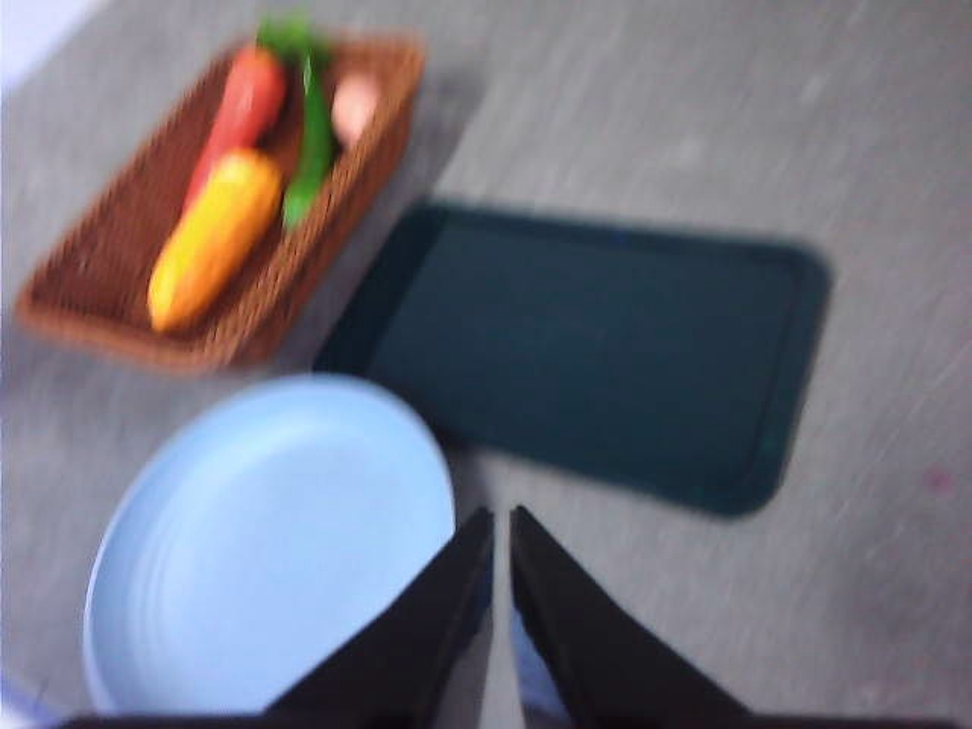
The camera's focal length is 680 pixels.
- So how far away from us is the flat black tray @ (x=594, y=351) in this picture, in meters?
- Around 0.375m.
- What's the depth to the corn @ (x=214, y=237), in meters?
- Roughly 0.455m.
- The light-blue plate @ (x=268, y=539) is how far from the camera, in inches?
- Estimated at 14.6in.
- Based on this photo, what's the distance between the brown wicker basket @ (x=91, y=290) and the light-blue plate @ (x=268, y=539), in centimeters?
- Close to 24.2cm.
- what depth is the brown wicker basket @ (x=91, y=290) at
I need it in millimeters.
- 480mm.
